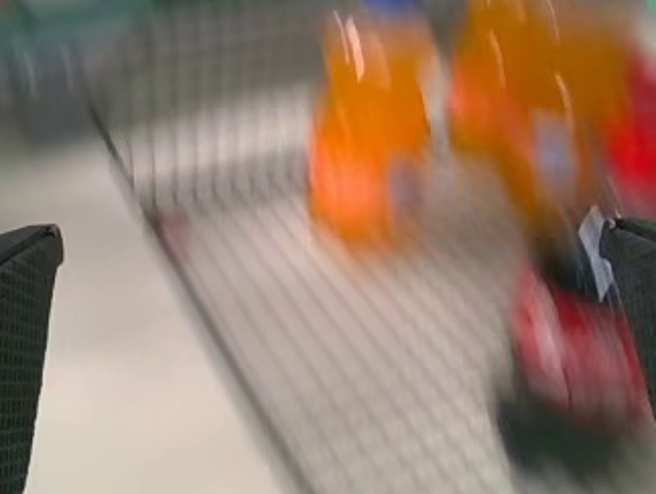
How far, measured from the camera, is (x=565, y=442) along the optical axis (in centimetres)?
35.6

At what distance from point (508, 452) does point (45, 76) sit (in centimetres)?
34.3

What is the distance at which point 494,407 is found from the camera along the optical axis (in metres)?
0.371

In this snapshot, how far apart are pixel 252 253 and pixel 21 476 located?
36.9cm

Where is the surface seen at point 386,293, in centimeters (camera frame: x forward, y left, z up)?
(43.2, -3.1, -2.4)

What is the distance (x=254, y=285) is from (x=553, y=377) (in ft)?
0.557

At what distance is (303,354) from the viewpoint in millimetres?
394

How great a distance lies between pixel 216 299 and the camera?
42.1 cm

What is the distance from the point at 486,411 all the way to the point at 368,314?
0.263ft

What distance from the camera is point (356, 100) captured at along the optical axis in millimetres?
397

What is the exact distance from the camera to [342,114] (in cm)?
40.3

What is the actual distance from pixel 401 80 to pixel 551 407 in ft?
0.562

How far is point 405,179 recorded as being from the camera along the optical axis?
0.449m

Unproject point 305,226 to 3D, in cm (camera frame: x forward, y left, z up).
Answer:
(47.3, 1.4, 1.3)

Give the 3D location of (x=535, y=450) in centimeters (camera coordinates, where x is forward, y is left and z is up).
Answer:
(35.3, -8.7, -8.6)

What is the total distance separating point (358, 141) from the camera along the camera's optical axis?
411 millimetres

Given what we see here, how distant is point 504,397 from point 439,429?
37 mm

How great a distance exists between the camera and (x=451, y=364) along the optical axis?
0.392 metres
